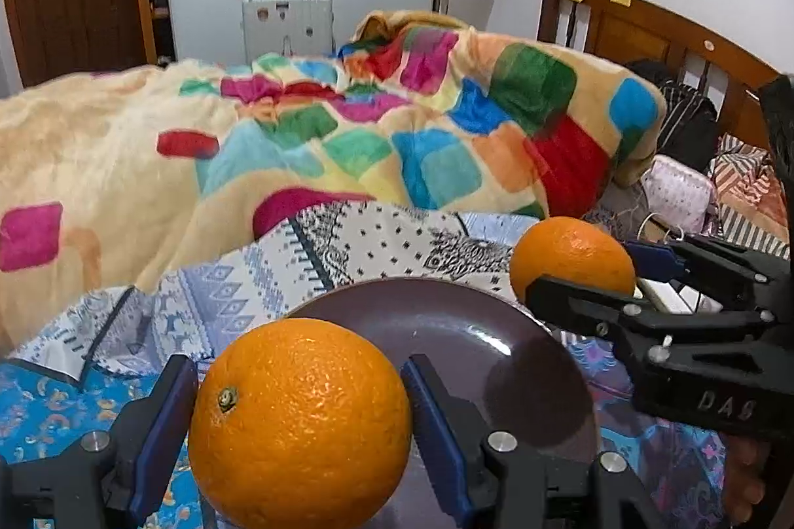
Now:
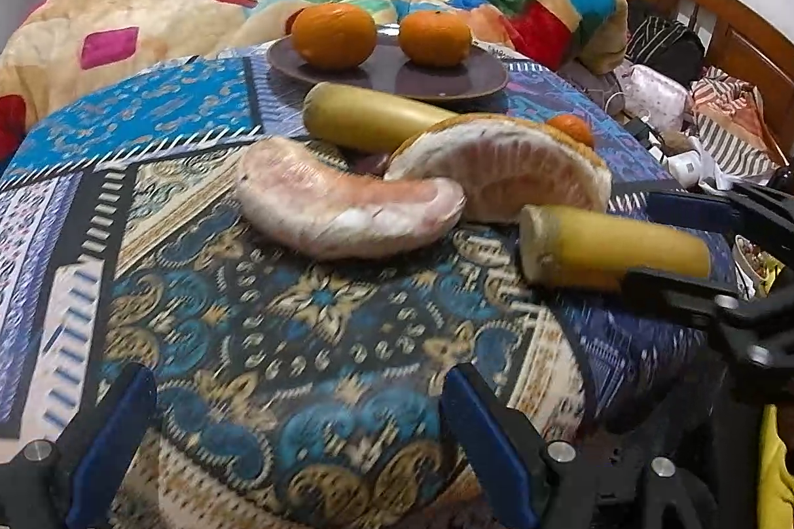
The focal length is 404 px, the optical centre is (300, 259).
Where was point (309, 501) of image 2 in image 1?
out of view
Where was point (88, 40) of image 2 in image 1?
[5, 222]
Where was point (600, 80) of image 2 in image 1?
[628, 195]
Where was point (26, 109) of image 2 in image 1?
out of view
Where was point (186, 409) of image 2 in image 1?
out of view
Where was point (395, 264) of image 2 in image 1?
out of view
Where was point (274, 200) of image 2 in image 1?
out of view
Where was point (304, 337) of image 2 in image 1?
out of view
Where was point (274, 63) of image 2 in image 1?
hidden
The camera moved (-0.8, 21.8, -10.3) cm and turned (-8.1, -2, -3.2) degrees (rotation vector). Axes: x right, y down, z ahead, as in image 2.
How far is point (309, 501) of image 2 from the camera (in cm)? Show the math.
Match in image 1: out of view, so can't triangulate
Depth by eye: about 10.6 cm
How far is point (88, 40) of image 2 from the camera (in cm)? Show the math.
Match in image 1: (5, 222)
Lens distortion: too large to triangulate
Depth by eye: about 49.0 cm
